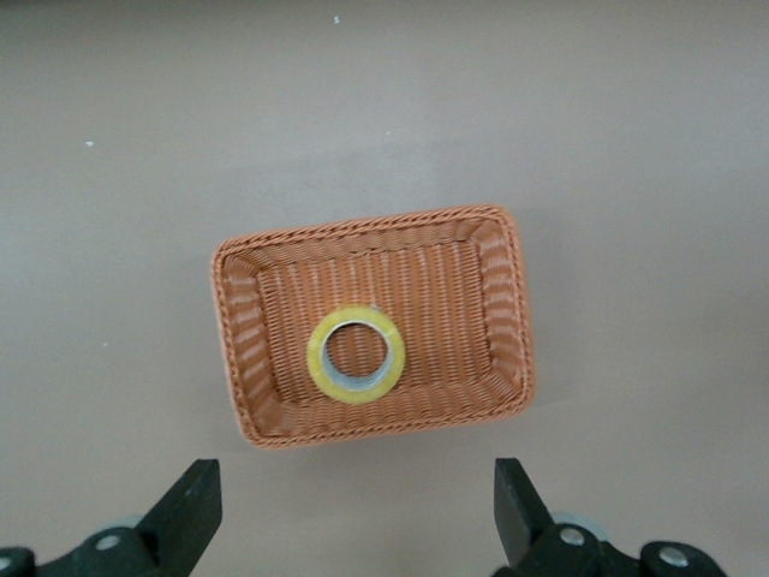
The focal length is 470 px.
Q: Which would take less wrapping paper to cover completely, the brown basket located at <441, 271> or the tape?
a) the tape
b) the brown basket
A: a
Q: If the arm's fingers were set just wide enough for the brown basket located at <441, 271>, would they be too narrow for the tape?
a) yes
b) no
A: b
